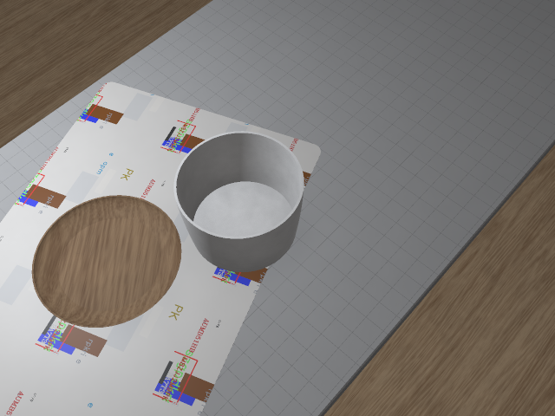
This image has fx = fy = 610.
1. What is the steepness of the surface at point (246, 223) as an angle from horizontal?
about 0 deg
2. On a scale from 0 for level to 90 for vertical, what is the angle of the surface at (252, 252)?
about 86 deg
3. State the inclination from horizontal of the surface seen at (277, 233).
about 88 deg
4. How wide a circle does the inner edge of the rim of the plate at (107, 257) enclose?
about 0.19 metres
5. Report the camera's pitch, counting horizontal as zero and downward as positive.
about 58 deg
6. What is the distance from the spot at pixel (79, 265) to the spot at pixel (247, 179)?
about 0.26 metres
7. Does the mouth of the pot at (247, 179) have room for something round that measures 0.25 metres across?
nope
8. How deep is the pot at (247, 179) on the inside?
about 0.10 metres
